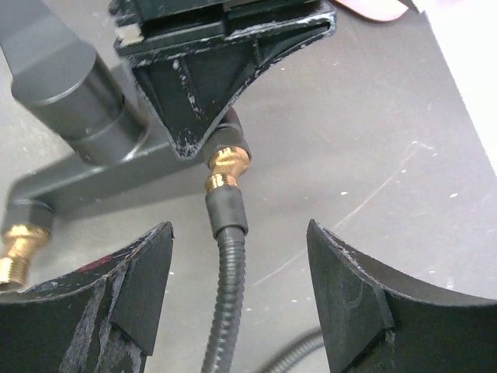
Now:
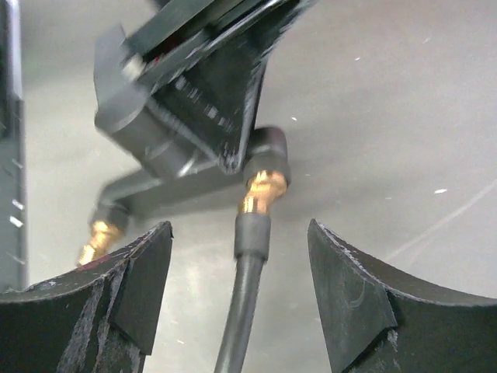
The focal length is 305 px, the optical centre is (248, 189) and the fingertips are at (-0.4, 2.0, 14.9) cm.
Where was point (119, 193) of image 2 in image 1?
[39, 189]
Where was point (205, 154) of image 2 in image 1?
[154, 137]
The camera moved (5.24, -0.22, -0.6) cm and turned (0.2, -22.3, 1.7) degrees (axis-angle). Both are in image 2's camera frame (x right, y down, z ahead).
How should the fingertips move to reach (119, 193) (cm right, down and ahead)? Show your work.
Same point in image 1: (39, 189)
Lens distortion: small
Corrected for the turn = (39, 189) rotated by (-0.2, 22.3, -1.7) degrees = (183, 194)
Disparity in x = 183 - 119 = 64 px
Pixels from centre = 183 - 248 = -65 px
Depth = (focal length * move right - pixels from centre * move ahead) / disparity = (305 * 5.24 - (-65) * (-0.6)) / 64 = (1598.2 - 39) / 64 = 1559.2 / 64 = 24.4 cm
Right of the camera = (x - centre x) * depth / focal length = (119 - 248) * 24.4 / 305 = -10.3 cm
Down from the camera = (y - centre y) * depth / focal length = (193 - 189) * 24.4 / 305 = 0.3 cm
Offset = (right, down, depth) - fingertips = (-10.3, 0.3, 24.4) - (-0.4, 2.0, 14.9) = (-9.9, -1.7, 9.5) cm
Is that point where the fingertips would close? no
